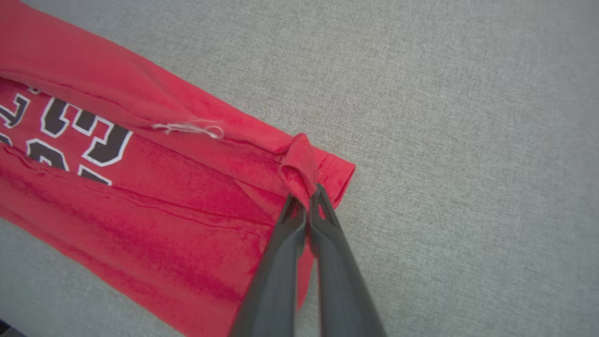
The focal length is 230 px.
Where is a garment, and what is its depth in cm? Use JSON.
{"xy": [152, 201], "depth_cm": 15.2}
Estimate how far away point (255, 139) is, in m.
0.145
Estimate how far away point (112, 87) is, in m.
0.157
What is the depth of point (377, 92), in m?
0.163
